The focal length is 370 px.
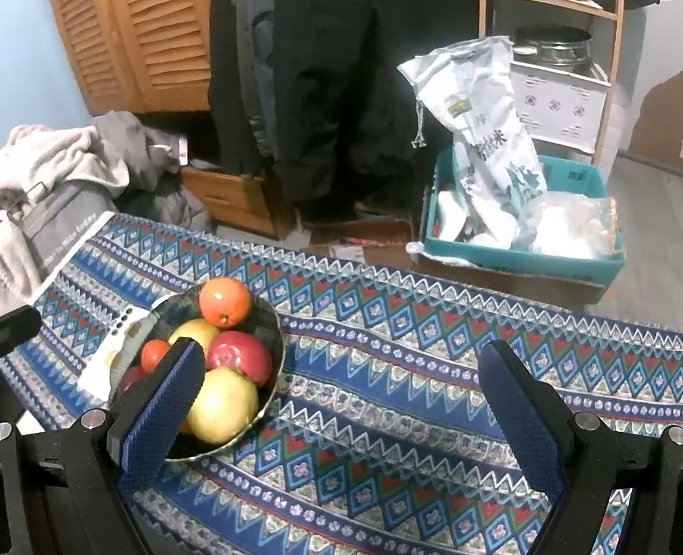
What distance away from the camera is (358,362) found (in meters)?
0.410

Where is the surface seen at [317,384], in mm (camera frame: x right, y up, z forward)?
(-27, -120, 397)

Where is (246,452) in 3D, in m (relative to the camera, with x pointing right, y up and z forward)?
(-0.100, -0.188, 0.351)

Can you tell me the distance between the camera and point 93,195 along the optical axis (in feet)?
2.096

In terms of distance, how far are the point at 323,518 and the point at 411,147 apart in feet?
1.935

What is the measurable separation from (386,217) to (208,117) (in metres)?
0.661

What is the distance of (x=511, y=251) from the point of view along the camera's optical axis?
1.714 feet

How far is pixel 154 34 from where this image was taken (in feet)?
2.221

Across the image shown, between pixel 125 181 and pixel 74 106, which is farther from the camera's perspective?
pixel 74 106

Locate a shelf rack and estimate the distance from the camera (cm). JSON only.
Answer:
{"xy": [561, 2], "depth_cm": 45.9}

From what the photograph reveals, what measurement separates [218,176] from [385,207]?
485mm

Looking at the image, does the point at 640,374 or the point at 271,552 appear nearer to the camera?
the point at 271,552

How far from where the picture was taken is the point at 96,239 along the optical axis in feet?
1.943

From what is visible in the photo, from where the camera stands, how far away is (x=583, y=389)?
1.181 ft

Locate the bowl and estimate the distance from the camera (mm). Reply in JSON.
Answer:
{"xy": [262, 330], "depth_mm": 434}

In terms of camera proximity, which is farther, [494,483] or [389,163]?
[389,163]

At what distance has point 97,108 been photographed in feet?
3.213

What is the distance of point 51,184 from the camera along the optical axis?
21.05 inches

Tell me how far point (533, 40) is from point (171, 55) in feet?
2.830
